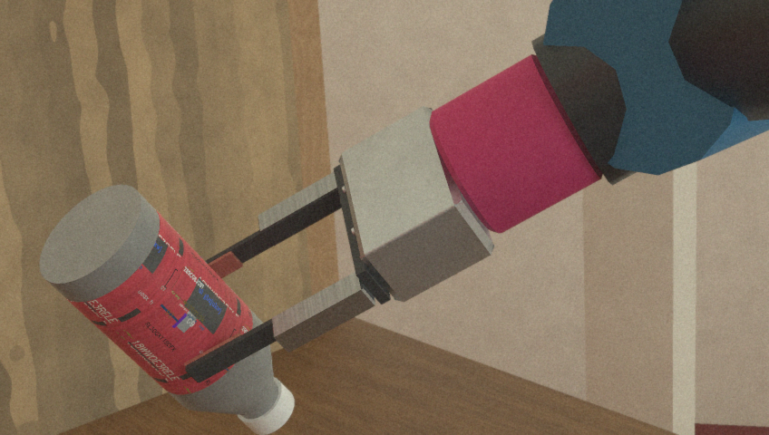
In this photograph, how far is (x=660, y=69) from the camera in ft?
1.944

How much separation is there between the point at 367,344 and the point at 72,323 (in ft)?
1.064

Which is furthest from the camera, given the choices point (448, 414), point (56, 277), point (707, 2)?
point (448, 414)

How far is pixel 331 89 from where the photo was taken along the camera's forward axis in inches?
122.19

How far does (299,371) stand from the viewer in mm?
1364

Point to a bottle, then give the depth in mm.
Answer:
(160, 304), 652 mm

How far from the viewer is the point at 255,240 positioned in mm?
715

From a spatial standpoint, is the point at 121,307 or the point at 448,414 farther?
the point at 448,414

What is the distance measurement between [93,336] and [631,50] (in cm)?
79.0

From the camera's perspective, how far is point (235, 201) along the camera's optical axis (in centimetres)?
134.7

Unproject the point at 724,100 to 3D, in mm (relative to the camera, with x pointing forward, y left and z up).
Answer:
(573, -145, 50)

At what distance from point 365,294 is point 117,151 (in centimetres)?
65.7

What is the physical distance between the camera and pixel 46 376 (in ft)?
4.064

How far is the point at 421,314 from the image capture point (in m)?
3.223

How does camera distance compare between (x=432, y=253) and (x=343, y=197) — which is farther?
(x=343, y=197)

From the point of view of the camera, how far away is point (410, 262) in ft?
2.101

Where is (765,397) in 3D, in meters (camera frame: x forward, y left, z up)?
(3.084, -0.876, -0.413)

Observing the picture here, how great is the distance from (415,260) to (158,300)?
12.6 cm
